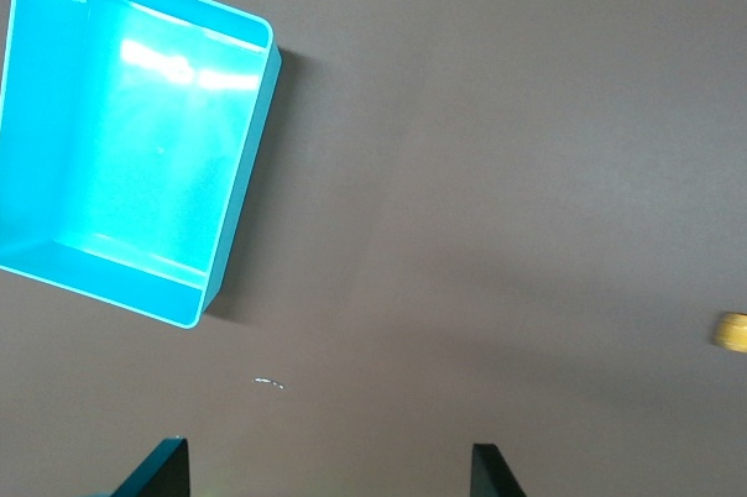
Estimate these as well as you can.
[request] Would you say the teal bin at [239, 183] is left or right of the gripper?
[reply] left
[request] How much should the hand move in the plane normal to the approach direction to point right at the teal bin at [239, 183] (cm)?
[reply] 12.4 to the left / 14.5 up
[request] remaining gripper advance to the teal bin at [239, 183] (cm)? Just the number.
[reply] 37.2
